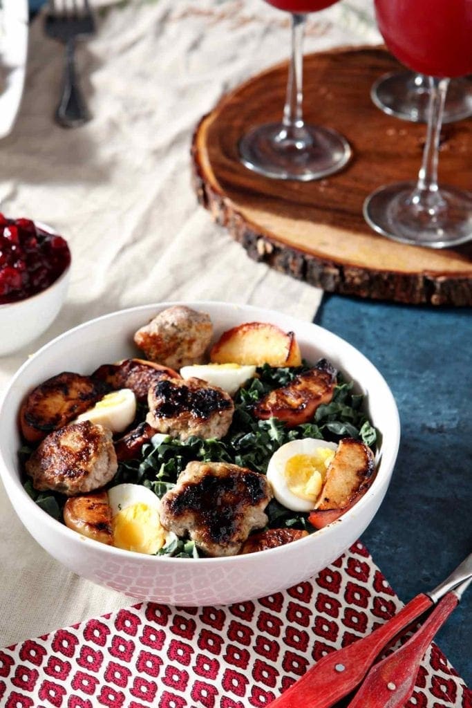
Before I do anything, I need to know how wide the wine glass stem near (294,85) is. Report lengths in centimeters. No need to be exact. roughly 1 centimeter
Determine whether the wine glass stem near (294,85) or the browned meatball near (215,505) is closer to the camera. The browned meatball is closest.
Next: overall length of the wine glass stem near (294,85). Report lengths in centimeters. No need to be exact. 10 centimeters or so.
Give me a length estimate for the wine glass base near (294,153). Report lengths in centimeters. No need to be exact. It measures roughly 9 centimeters.
